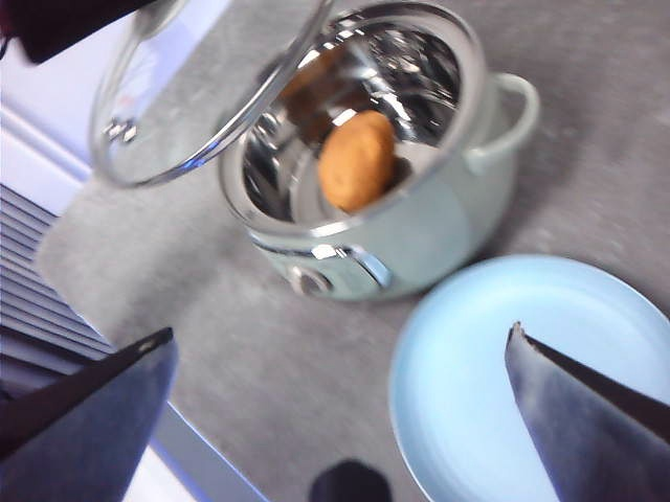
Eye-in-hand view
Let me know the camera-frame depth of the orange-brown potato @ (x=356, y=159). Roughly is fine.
0.40 metres
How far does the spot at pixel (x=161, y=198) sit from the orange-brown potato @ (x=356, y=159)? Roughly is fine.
0.39 metres
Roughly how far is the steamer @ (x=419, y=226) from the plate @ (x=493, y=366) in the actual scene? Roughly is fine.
0.12 metres
